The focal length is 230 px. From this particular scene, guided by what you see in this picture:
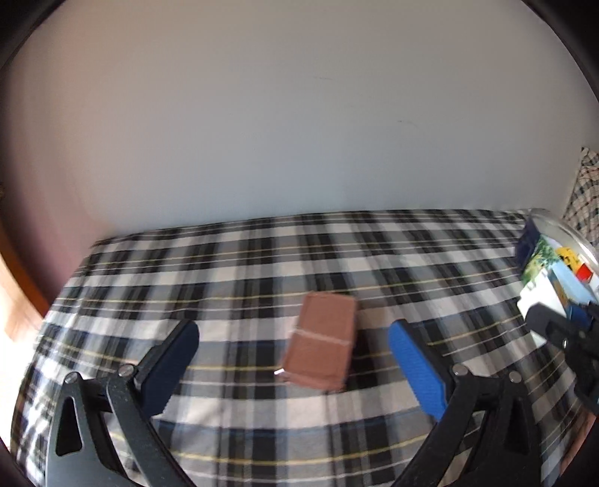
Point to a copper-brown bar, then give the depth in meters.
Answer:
(320,350), 0.137 meters

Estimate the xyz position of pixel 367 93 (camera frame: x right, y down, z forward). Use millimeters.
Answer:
(94, -205, 222)

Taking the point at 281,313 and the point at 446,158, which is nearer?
the point at 281,313

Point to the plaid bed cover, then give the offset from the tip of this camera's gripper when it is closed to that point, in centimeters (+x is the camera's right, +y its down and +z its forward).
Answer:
(232, 270), offset (-6.2, -2.1, 9.9)

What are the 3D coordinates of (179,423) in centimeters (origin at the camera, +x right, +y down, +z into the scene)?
(-7.5, 11.1, 10.8)

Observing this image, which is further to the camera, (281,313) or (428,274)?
(428,274)

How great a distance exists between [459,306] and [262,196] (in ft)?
0.889

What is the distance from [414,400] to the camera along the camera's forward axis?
0.376 feet

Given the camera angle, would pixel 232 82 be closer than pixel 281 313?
No

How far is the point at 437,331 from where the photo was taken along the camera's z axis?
0.155 metres

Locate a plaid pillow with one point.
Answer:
[584, 195]

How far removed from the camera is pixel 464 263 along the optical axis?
0.714 feet

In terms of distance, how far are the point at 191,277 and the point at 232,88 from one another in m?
0.224

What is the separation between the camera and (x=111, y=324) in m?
0.169

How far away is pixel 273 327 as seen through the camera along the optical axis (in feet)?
0.570

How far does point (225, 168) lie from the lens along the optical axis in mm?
272

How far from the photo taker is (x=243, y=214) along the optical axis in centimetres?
31.5

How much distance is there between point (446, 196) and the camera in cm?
31.2

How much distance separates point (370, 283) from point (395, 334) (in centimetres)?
11.0

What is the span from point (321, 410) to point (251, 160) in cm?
27.4
